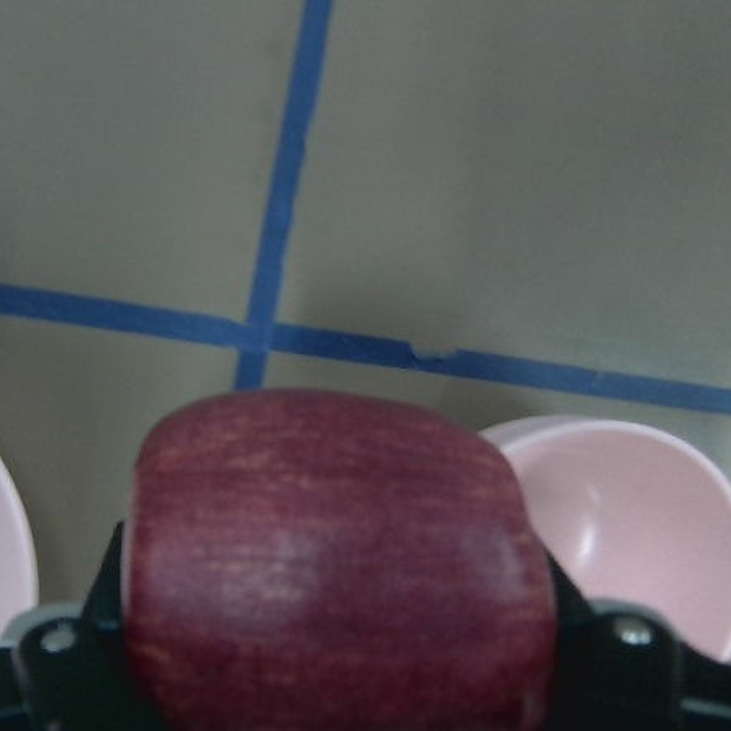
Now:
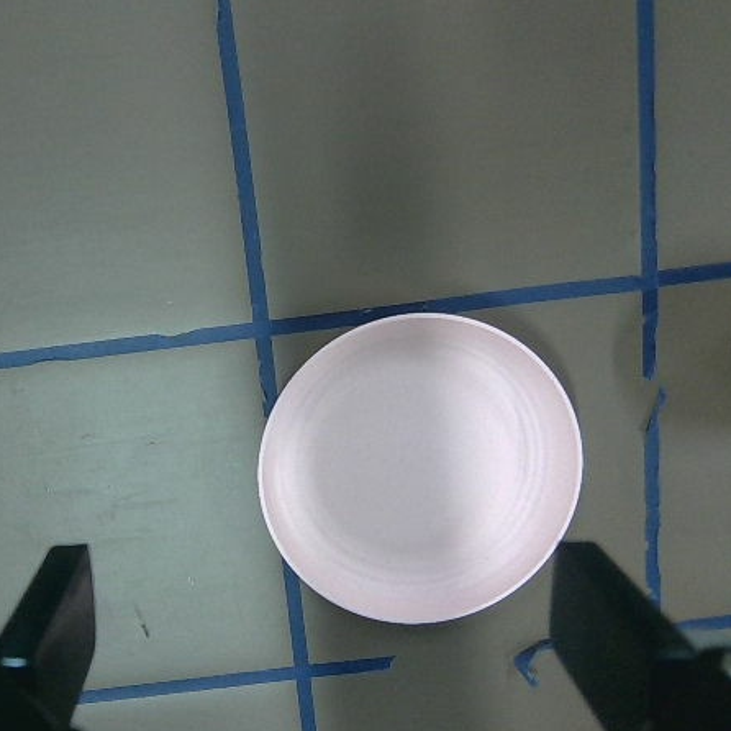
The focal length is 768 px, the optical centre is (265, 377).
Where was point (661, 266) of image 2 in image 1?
[281, 317]
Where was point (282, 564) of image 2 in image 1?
out of view
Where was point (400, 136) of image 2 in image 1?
out of view
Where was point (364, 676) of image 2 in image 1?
out of view
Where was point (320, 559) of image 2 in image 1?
out of view
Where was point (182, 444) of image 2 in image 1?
out of view
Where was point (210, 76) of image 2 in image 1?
out of view
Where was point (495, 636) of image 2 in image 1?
out of view
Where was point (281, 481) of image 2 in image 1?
out of view
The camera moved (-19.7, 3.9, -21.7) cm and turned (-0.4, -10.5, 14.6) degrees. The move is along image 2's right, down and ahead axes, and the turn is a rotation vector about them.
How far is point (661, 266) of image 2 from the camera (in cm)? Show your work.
Same point in image 1: (281, 317)
Lens distortion: small
With the camera's turn undone = (281, 317) rotated by (0.4, 10.5, -14.6) degrees = (406, 290)
Disparity in x = 406 - 661 = -255 px
Pixels from centre = 406 - 265 = 141 px
Depth = (focal length · move right - pixels from centre · move ahead) / disparity = (768 · (-19.7) - 141 · (-21.7)) / (-255) = (-15129.6 - (-3059.7)) / (-255) = -12069.9 / (-255) = 47.3 cm
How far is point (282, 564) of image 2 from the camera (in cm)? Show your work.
Same point in image 1: out of view, so can't triangulate
Estimated depth ≈ 50.8 cm
